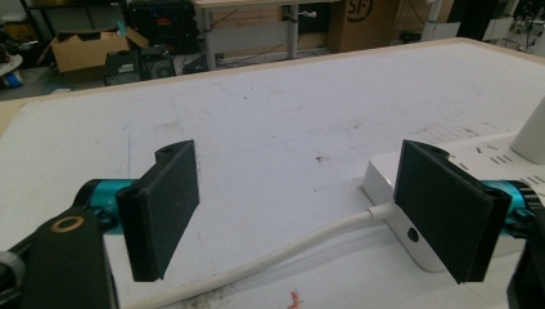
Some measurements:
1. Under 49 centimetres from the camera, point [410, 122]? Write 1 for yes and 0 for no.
1
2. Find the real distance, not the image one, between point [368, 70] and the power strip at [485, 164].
28.2 centimetres
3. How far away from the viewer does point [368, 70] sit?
45.6 centimetres
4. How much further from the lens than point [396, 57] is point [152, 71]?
102.6 centimetres
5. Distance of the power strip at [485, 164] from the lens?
21.5 centimetres
